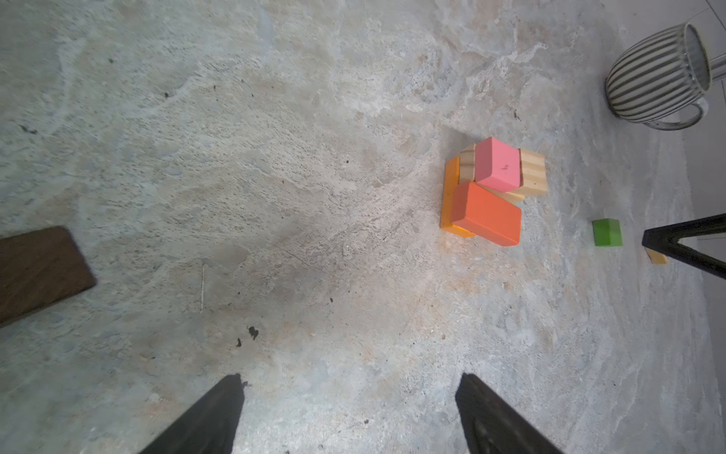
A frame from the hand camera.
The photo shows the green block at (606, 227), relative to the pink block at (497, 174), on the right.
Camera depth of the pink block at (497, 174) relative to the green block at (606, 227): closer.
